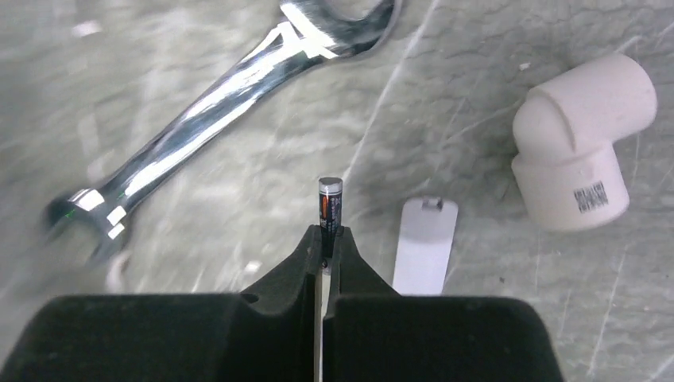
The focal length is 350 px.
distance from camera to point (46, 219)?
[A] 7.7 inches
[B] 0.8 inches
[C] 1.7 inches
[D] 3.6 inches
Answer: A
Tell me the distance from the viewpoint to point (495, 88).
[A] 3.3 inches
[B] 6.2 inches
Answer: B
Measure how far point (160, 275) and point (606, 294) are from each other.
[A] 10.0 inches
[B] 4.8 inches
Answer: A
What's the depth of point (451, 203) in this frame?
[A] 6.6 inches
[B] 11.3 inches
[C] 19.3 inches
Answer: A
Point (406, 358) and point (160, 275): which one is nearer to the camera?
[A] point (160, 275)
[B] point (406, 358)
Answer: B
